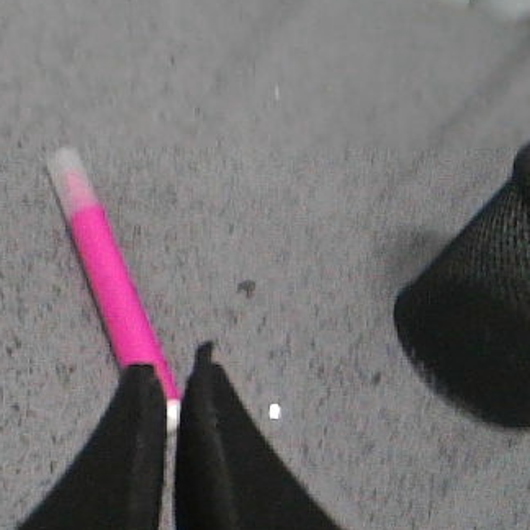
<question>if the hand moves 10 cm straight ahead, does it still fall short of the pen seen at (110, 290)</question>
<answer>Yes.</answer>
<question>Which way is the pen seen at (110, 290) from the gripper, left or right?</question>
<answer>Going by the photo, left.</answer>
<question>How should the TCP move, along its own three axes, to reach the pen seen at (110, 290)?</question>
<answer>Move 2.2 cm to the left, 6.7 cm down and 17.1 cm forward.</answer>
